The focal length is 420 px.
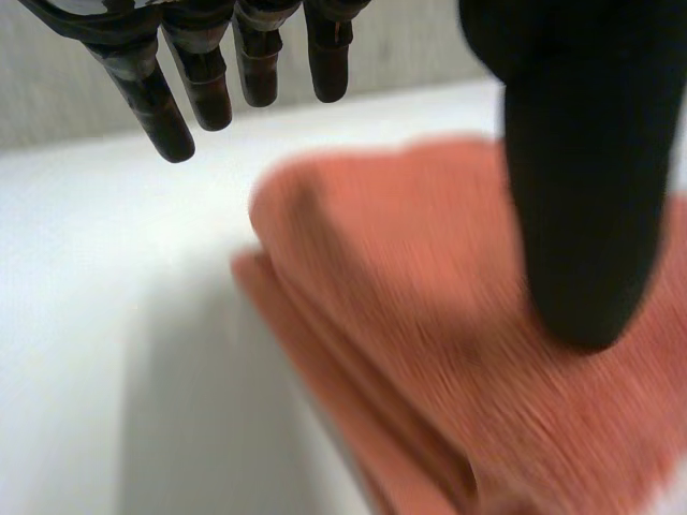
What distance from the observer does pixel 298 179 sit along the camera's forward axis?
8.26 inches

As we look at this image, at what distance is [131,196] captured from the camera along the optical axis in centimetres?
38.8

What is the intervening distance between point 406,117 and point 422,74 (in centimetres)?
19.4

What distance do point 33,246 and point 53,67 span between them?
14.15 inches

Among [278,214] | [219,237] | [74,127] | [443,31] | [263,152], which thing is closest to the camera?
[278,214]

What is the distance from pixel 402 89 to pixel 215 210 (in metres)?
0.511

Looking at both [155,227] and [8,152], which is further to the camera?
[8,152]

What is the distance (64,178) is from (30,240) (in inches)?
6.42

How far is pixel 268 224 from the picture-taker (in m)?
0.203

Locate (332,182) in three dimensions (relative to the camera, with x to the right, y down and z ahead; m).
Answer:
(-0.006, -0.039, 0.210)

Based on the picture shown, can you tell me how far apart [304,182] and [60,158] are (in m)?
0.473

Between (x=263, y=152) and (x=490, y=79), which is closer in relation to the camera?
(x=263, y=152)

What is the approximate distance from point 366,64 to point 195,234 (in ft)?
1.670

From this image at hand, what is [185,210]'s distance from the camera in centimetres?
34.9

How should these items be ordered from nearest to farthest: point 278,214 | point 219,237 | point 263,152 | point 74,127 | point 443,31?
point 278,214 → point 219,237 → point 263,152 → point 74,127 → point 443,31

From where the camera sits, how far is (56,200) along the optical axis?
394 mm

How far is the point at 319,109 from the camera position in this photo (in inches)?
26.29

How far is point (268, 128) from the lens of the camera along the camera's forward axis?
0.586 metres

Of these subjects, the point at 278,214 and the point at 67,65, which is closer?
the point at 278,214

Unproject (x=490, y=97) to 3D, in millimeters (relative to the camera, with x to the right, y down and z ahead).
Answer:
(242, -274, 699)

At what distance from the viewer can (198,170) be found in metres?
0.441

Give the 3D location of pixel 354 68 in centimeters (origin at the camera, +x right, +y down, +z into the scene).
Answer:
(1.7, -31.7, 68.8)

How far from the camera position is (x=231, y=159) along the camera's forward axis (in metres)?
0.468
